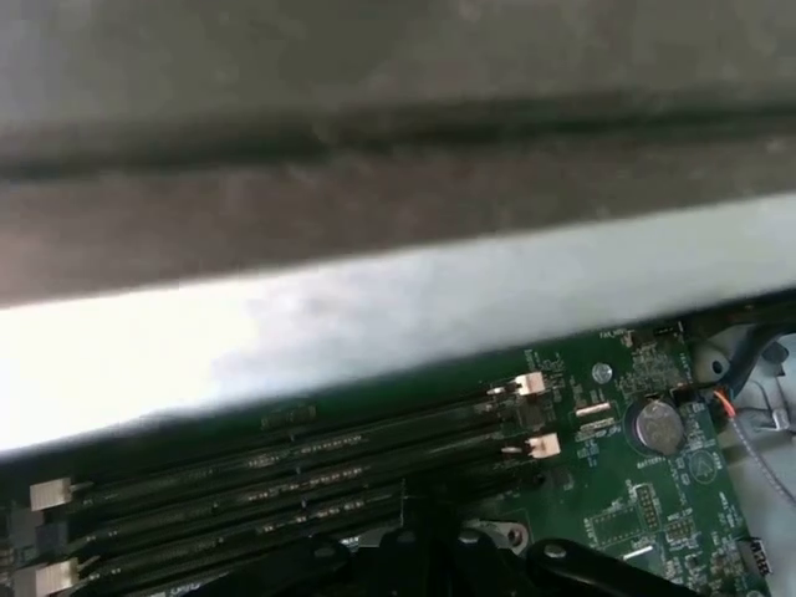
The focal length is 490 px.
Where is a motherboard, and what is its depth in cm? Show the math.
Pixel: (578, 440)
Opposite edges: (67, 459), (723, 459)
Apparent size = 723 - 67 = 656 px
Actual size ≈ 23.3 cm
Distance = focal length * actual size / apparent size = 490 * 23.3 / 656 = 17.4 cm
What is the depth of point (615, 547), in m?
0.174
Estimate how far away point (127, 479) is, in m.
0.144
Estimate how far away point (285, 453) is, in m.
0.156
